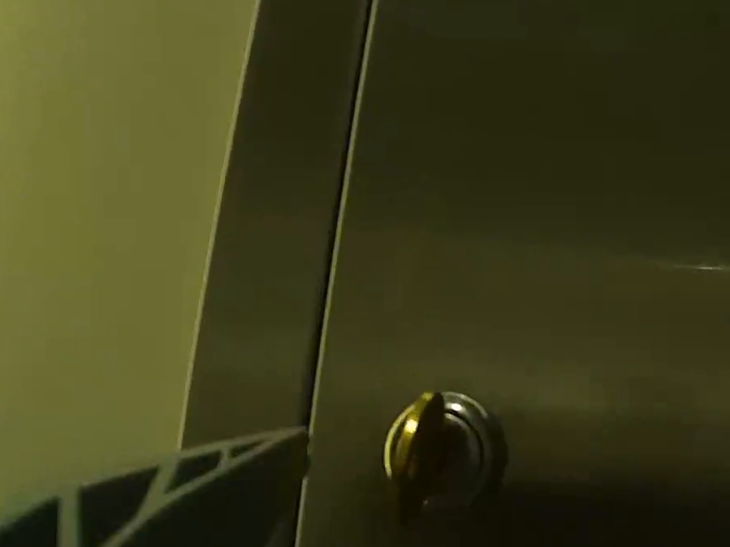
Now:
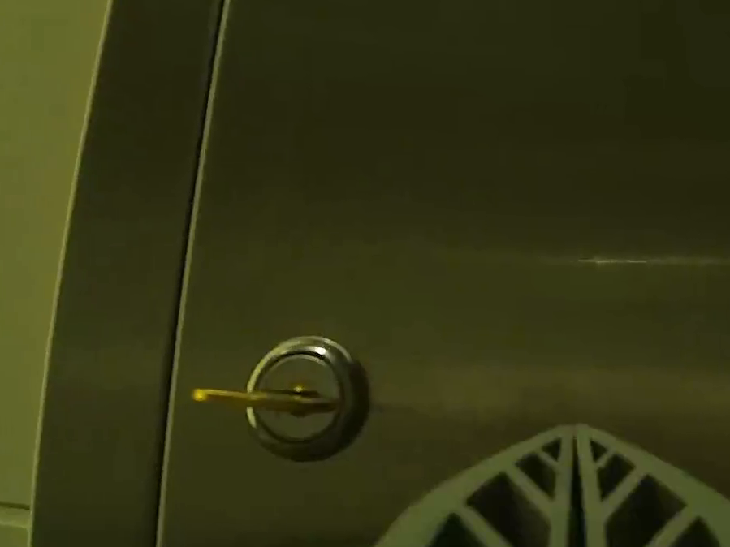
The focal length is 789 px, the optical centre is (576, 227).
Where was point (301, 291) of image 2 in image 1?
[446, 289]
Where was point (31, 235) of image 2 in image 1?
[178, 229]
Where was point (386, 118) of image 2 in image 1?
[530, 118]
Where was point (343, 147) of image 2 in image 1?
[488, 147]
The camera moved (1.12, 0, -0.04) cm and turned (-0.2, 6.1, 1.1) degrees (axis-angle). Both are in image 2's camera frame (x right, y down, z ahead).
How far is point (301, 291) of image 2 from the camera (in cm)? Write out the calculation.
Match in image 1: (446, 289)
Lens distortion: small
With the camera's turn undone = (446, 289) rotated by (0.2, -6.1, -1.1) degrees = (359, 291)
Parallax in x = 359 - 301 = 58 px
Pixels from centre = 359 - 576 = -217 px
Depth = (focal length · move right - pixels from centre · move ahead) / parallax = (789 · 1.12 - (-217) · (-0.04)) / 58 = (883.68 - 8.68) / 58 = 875 / 58 = 15.1 cm
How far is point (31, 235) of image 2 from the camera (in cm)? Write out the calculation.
Match in image 1: (178, 229)
Lens distortion: too large to triangulate
Depth ≈ 15.1 cm
